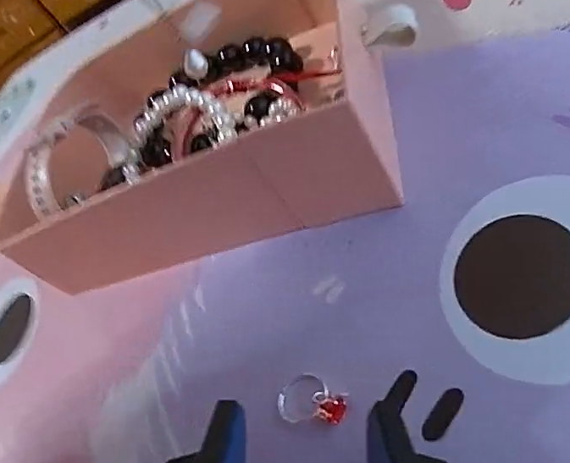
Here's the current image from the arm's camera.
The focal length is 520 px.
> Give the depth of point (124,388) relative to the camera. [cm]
18.6 centimeters
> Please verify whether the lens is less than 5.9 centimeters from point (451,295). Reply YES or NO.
NO
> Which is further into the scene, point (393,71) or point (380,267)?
point (393,71)
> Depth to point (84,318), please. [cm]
22.1 centimeters
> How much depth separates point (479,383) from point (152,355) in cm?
6.1 centimeters
